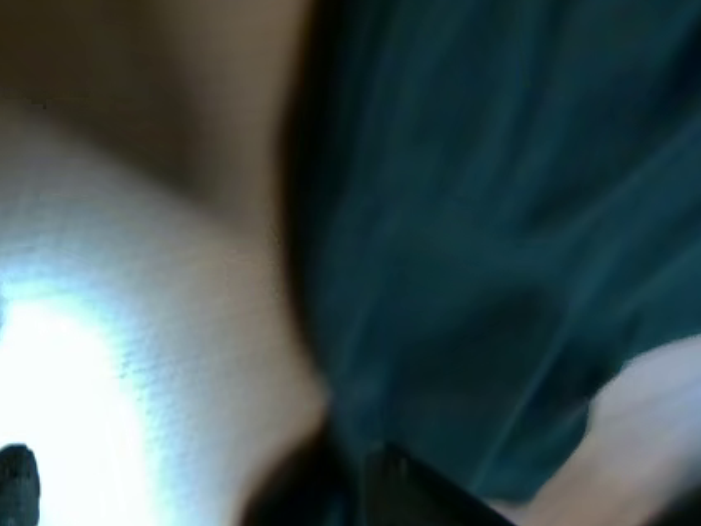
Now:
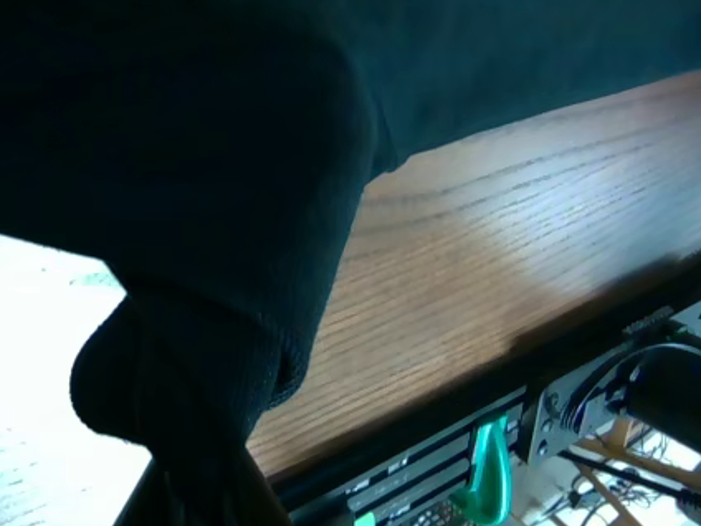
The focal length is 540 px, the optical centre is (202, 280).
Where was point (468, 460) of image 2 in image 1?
out of view
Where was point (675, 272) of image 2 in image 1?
out of view
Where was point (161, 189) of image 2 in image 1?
out of view
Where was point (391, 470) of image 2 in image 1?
out of view
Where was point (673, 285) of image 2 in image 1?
out of view
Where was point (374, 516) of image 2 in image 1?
out of view
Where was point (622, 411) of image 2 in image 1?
out of view
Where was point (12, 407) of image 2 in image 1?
out of view
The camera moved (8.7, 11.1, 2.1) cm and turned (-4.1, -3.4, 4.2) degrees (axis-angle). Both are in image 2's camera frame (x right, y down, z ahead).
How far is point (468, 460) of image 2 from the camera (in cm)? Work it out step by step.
Match in image 1: out of view, so can't triangulate
Depth ≈ 31.1 cm
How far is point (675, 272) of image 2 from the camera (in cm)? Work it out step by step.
Match in image 1: out of view, so can't triangulate
Depth ≈ 37.2 cm
